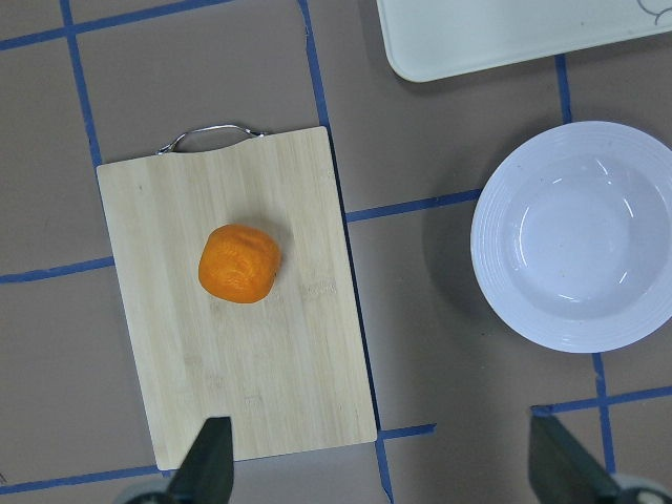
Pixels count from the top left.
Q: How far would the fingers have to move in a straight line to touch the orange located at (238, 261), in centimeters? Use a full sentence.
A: Measured at the fingertips, my distance to the orange located at (238, 261) is 30.6 centimeters.
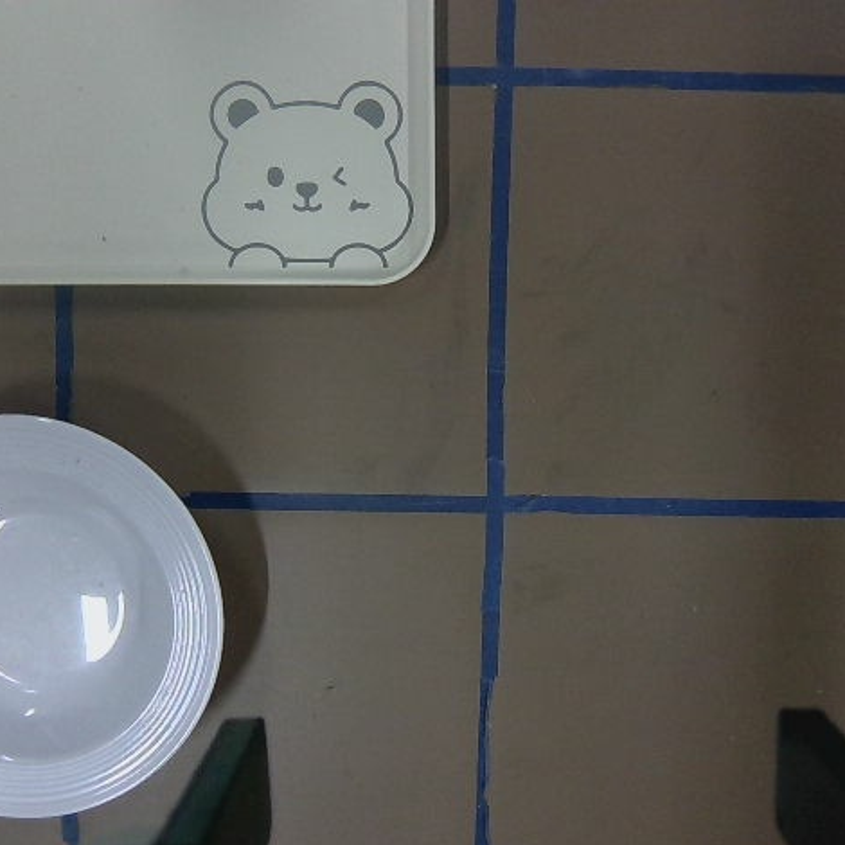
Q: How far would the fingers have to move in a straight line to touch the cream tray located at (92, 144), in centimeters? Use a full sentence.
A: Measured at the fingertips, my distance to the cream tray located at (92, 144) is 42.4 centimeters.
